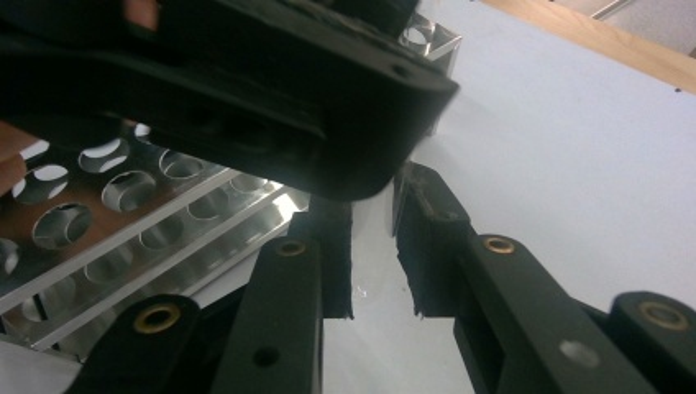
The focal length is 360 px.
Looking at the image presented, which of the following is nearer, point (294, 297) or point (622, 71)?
point (294, 297)

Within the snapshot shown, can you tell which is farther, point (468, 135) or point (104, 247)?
point (468, 135)

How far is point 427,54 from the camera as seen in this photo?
187 millimetres

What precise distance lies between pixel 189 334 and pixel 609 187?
10.07 inches

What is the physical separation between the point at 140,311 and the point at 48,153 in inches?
4.61

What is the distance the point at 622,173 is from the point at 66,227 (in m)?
0.303

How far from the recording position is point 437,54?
0.193 m

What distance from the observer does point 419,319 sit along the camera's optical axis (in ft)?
0.585

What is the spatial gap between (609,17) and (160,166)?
2207 mm

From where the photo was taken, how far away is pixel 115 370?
58 millimetres

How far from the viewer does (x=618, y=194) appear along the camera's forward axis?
0.731 feet

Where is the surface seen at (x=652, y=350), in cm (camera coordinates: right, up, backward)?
(5.1, -2.6, -6.0)

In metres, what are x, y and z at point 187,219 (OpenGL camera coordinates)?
(-0.072, -0.010, -0.161)

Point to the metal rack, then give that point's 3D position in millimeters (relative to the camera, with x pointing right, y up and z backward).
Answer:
[123,235], at (-80, -14, -126)

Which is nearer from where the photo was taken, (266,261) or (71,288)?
(266,261)

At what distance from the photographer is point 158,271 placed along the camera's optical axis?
0.495 ft

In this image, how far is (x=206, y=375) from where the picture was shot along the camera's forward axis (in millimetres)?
70

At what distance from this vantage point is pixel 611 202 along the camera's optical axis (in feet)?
0.720
